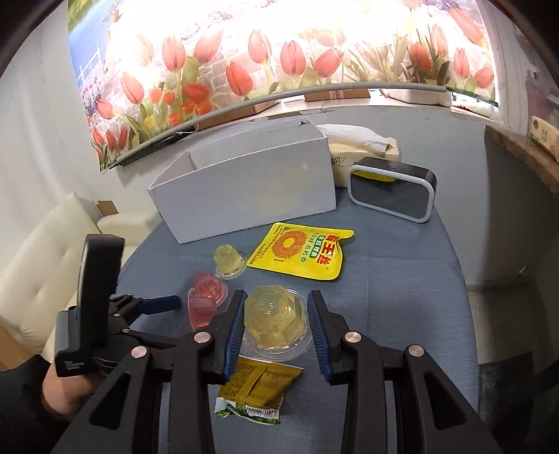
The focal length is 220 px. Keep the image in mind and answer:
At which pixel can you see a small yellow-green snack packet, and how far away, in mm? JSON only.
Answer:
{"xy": [259, 388], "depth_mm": 145}

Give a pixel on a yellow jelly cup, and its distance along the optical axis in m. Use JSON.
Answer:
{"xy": [274, 320], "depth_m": 0.105}

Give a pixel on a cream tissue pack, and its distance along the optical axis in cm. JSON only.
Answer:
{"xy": [360, 143], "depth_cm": 30.1}

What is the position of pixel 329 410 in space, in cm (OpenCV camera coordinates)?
(4.5, 13.9, 13.3)

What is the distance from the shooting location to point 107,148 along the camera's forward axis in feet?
2.024

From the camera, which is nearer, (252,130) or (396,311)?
(396,311)

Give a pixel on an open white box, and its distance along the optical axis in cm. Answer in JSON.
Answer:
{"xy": [245, 189], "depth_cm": 30.4}

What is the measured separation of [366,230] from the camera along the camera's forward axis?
0.919 ft

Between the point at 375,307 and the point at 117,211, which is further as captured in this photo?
the point at 117,211

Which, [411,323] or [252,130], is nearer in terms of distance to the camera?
[411,323]

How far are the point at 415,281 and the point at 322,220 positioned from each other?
0.540ft

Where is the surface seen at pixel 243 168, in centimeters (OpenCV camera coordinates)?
(-4.4, -10.0, 28.3)

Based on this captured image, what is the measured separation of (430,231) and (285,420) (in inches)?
11.42

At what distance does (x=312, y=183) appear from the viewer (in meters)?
0.301

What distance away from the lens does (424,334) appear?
15.5cm

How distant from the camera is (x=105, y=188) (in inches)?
35.48

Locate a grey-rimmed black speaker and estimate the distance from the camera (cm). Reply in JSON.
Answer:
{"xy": [393, 194], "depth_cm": 26.8}

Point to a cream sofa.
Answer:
[38, 265]

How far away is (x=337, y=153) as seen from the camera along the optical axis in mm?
334

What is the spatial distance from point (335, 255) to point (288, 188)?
12.4 cm

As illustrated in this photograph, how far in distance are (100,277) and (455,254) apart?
1.185 feet

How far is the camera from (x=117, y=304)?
0.606 feet

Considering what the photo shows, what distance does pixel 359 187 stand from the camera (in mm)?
307
